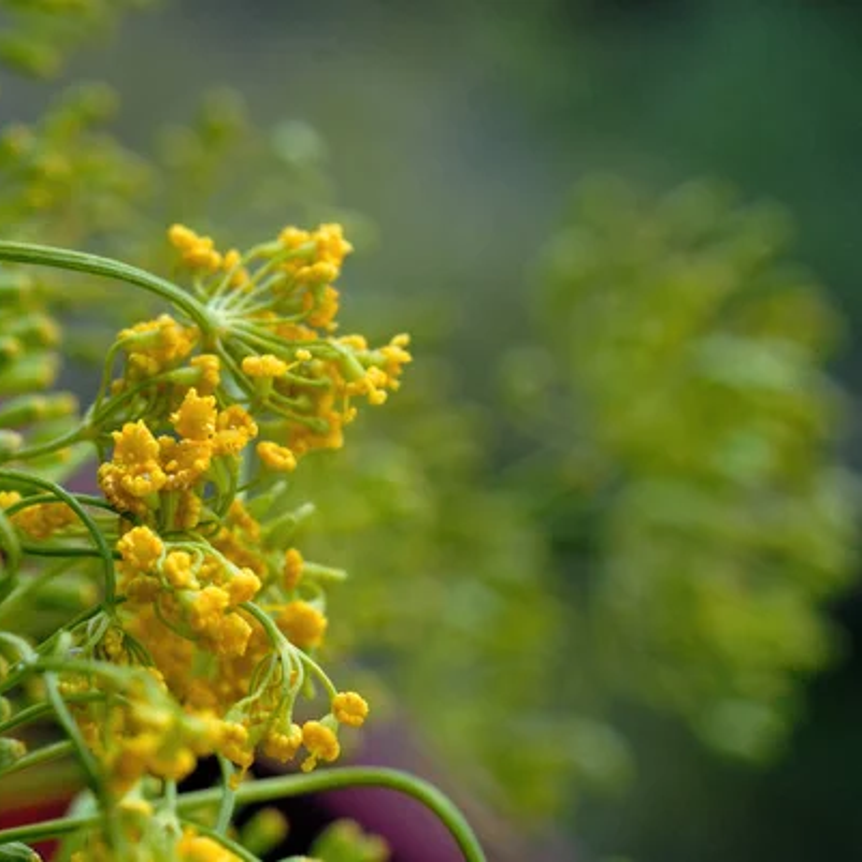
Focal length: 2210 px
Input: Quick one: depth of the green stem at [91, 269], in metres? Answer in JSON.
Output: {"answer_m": 0.093}
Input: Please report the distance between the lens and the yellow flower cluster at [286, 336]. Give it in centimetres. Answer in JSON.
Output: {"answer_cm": 10.0}
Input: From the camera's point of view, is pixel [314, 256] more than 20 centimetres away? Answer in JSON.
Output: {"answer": false}
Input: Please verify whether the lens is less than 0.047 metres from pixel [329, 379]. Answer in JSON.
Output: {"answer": false}
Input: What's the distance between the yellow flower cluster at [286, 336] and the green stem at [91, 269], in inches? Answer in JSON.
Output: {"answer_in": 0.4}
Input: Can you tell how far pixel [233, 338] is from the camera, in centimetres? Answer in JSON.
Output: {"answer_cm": 9.8}
